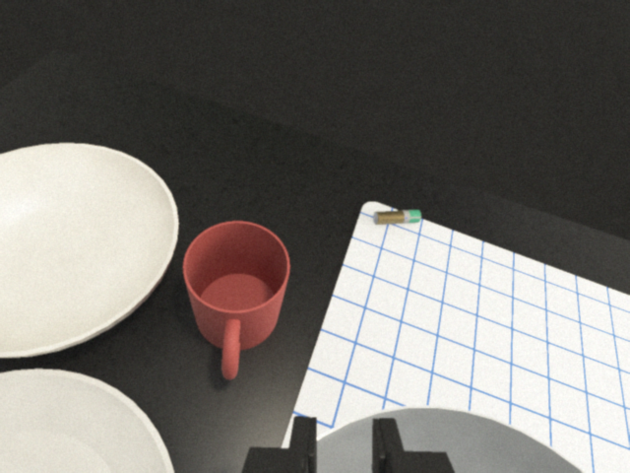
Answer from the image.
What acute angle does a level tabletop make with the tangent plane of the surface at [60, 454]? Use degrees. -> 0
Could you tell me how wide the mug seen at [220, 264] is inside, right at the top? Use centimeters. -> 7.0
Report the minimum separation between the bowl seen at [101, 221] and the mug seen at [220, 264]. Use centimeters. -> 2.0
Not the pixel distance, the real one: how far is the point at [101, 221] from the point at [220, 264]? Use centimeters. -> 12.7
